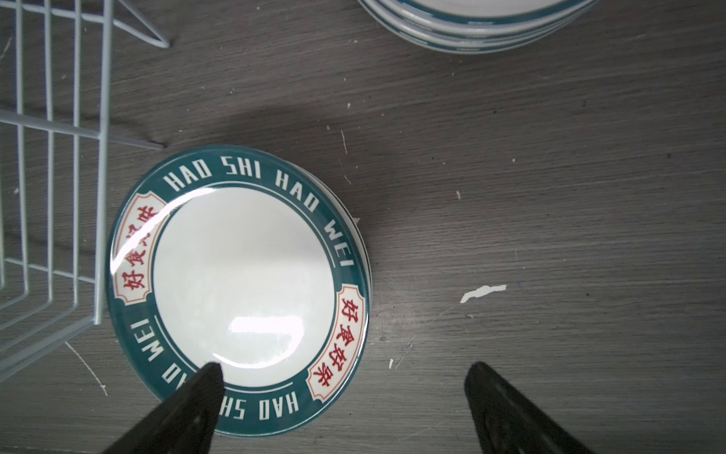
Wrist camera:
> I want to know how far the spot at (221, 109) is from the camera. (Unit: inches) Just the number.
7.9
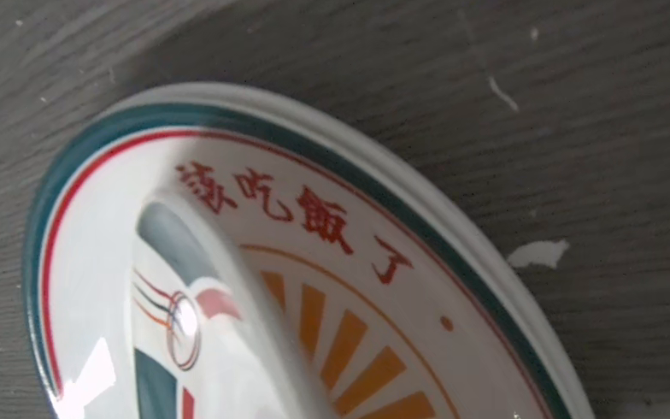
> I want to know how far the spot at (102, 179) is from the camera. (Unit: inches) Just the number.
5.8
